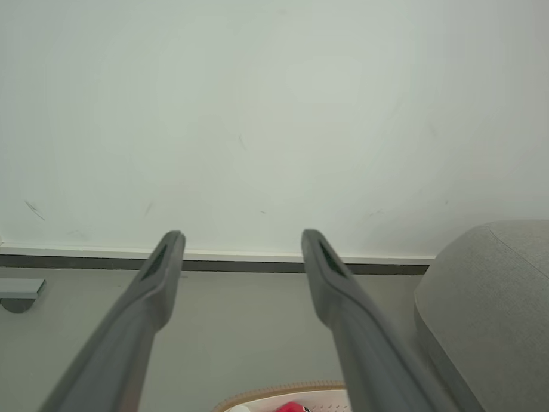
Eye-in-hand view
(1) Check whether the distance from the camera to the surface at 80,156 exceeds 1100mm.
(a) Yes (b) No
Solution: b
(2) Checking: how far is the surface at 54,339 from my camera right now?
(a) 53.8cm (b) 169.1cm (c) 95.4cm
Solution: a
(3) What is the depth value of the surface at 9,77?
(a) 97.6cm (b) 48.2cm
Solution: b
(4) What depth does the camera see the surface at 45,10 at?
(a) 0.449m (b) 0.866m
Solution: a
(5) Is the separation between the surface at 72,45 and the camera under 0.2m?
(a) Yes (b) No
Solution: b
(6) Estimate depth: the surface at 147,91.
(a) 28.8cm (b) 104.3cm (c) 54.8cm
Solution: c
